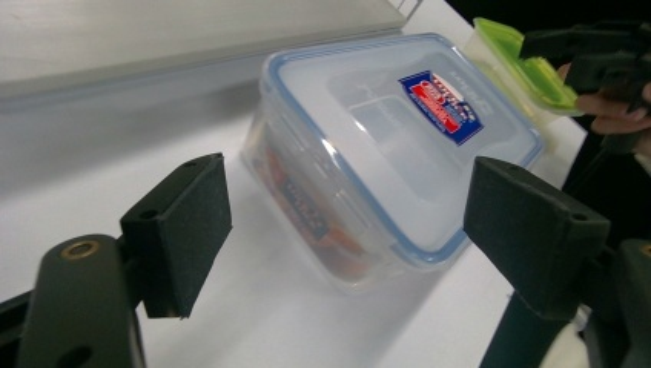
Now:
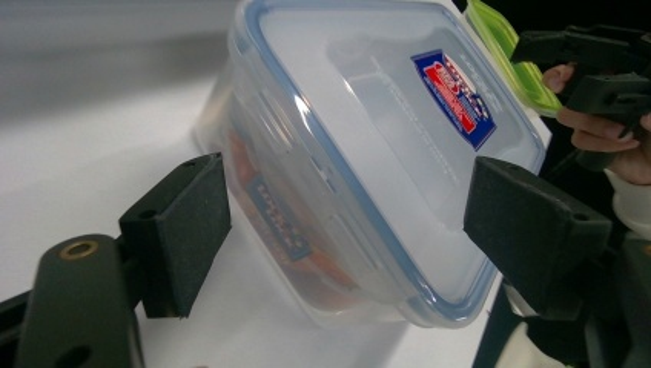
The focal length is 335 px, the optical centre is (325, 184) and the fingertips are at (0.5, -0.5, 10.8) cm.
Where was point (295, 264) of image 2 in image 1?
[320, 242]
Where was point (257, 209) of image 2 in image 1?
[289, 203]
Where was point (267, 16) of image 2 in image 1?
[284, 66]
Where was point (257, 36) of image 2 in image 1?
[276, 81]
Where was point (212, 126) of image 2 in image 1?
[254, 147]
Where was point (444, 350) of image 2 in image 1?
[469, 302]
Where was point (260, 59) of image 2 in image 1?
[279, 95]
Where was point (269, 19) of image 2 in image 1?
[285, 68]
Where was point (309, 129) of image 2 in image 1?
[315, 138]
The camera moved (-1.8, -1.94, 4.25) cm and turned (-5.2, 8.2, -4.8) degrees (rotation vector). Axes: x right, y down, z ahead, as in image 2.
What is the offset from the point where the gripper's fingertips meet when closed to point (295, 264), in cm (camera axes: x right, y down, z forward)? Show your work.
In image 1: (320, 242)
Lens distortion: small
Without the rotation = (320, 242) rotated by (5.2, -8.2, 4.8) degrees = (268, 209)
Disparity in y = 209 - 264 = -55 px
Pixels from centre = 209 - 184 = 25 px
Depth = (focal length · move down - pixels from centre · move ahead) / disparity = (335 · (-1.94) - 25 · 4.25) / (-55) = (-649.9 - 106.25) / (-55) = -756.15 / (-55) = 13.7 cm
Right of the camera = (x - centre x) · depth / focal length = (295 - 325) · 13.7 / 335 = -1.2 cm
Down from the camera = (y - centre y) · depth / focal length = (264 - 184) · 13.7 / 335 = 3.3 cm
From the fingertips = (right, down, depth) - fingertips = (-1.2, 3.3, 13.7) - (0.5, -0.5, 10.8) = (-1.7, 3.8, 2.9) cm
If I closed now, would that point be between the fingertips? no
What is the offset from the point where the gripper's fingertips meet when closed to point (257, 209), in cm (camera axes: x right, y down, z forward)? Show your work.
In image 1: (289, 203)
Lens distortion: small
Without the rotation = (289, 203) rotated by (5.2, -8.2, 4.8) degrees = (239, 167)
Disparity in y = 167 - 209 = -42 px
Pixels from centre = 167 - 184 = -17 px
Depth = (focal length · move down - pixels from centre · move ahead) / disparity = (335 · (-1.94) - (-17) · 4.25) / (-42) = (-649.9 - (-72.25)) / (-42) = -577.65 / (-42) = 13.8 cm
Right of the camera = (x - centre x) · depth / focal length = (257 - 325) · 13.8 / 335 = -2.8 cm
Down from the camera = (y - centre y) · depth / focal length = (209 - 184) · 13.8 / 335 = 1.0 cm
From the fingertips = (right, down, depth) - fingertips = (-2.8, 1.0, 13.8) - (0.5, -0.5, 10.8) = (-3.3, 1.5, 3.0) cm
If I closed now, would that point be between the fingertips? no
